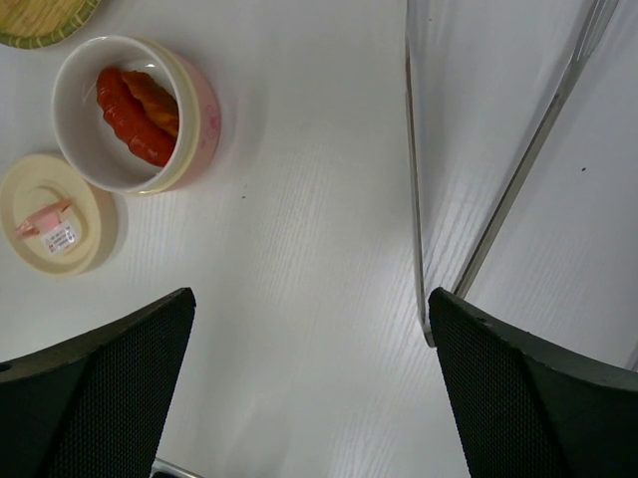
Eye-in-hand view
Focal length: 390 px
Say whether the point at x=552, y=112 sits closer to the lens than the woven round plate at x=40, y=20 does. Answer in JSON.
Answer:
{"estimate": true}
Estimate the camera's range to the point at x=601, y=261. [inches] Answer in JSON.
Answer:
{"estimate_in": 11.1}
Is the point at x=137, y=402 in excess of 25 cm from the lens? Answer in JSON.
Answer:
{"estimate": false}
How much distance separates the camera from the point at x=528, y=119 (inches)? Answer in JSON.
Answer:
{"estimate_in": 10.7}
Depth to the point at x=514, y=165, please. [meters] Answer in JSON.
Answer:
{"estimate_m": 0.280}
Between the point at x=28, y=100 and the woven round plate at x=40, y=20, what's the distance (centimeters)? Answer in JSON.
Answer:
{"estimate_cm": 7.1}
